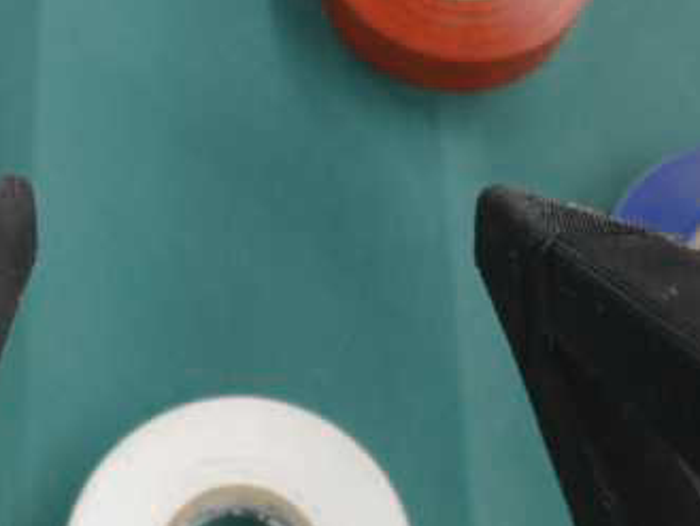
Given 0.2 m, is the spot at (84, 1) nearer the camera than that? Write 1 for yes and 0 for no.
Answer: 0
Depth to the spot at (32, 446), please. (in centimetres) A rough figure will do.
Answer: Roughly 31 cm.
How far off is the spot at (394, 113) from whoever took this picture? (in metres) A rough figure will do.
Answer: Roughly 0.36 m.
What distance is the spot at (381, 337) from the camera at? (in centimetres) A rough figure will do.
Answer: Roughly 34 cm.
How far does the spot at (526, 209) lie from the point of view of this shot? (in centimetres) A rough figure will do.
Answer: Roughly 16 cm.
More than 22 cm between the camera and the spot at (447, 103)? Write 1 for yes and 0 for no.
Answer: 1
